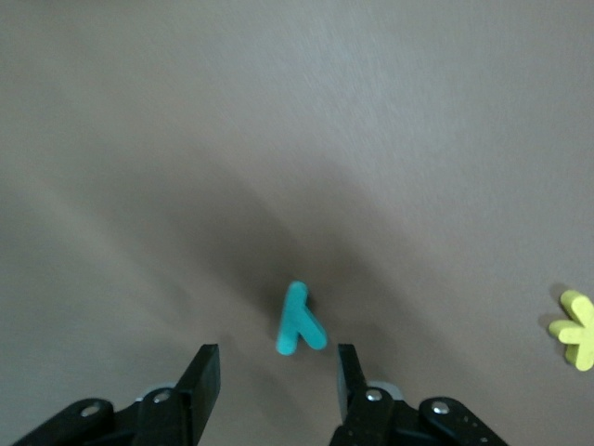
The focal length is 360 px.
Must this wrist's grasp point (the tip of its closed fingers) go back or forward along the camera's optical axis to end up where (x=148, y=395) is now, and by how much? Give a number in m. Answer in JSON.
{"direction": "back", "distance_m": 0.049}

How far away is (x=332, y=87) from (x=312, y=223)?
0.193ft

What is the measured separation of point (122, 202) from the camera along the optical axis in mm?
165

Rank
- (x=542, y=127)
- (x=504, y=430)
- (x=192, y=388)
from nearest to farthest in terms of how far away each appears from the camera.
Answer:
1. (x=192, y=388)
2. (x=542, y=127)
3. (x=504, y=430)

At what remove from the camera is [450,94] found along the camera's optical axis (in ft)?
0.49

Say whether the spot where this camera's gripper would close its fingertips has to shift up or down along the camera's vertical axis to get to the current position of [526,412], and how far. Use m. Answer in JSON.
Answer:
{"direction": "down", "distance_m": 0.028}

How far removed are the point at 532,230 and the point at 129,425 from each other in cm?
17.3

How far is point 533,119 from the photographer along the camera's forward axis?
0.493 ft

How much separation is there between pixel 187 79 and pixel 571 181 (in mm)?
171

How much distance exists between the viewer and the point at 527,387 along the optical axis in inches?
6.79

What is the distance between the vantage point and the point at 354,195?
0.524 ft

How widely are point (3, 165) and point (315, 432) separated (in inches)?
7.76

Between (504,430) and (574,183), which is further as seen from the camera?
(504,430)

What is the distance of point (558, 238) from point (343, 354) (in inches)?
4.27

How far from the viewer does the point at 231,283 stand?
0.557ft

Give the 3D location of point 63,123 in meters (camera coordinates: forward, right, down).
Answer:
(0.160, -0.106, -0.046)

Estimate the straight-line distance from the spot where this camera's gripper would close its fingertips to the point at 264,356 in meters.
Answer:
0.01

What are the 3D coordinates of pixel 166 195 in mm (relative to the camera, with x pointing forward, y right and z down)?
(163, -61, -14)

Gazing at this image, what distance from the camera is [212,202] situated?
163 mm

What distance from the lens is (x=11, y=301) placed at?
0.18 m

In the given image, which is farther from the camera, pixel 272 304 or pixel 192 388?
pixel 272 304

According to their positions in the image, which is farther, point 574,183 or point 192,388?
point 574,183

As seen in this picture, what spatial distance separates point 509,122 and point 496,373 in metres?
0.12

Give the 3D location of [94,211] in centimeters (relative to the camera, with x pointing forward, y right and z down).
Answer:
(16.6, -9.6, -0.7)

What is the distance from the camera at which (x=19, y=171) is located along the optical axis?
0.17m

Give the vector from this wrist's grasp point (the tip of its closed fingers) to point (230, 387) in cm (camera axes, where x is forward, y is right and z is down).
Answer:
(1.6, -2.4, 1.9)

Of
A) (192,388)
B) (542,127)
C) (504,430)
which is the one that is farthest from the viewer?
(504,430)
